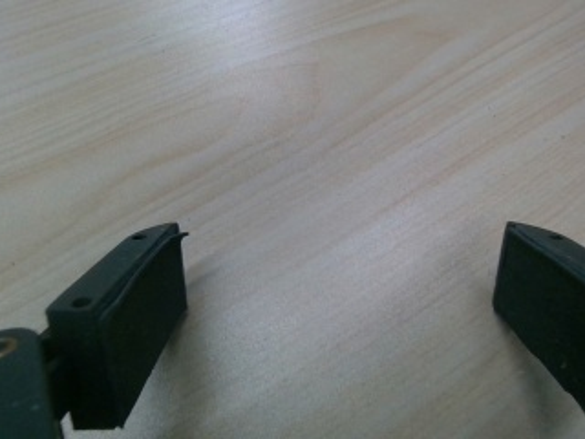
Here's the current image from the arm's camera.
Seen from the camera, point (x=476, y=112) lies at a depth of 13.5 cm.
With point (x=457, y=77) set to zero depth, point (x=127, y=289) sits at -7.5 cm.
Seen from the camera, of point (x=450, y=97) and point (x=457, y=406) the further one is point (x=450, y=97).
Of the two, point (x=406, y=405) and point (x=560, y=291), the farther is point (x=406, y=405).
